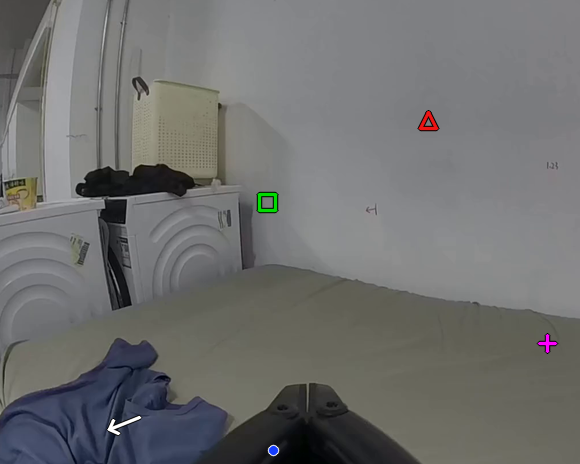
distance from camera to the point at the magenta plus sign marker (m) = 0.60
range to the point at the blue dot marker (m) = 0.07
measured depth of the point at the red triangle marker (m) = 1.03
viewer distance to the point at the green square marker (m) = 1.54
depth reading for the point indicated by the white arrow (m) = 0.41
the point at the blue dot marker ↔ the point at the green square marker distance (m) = 1.48
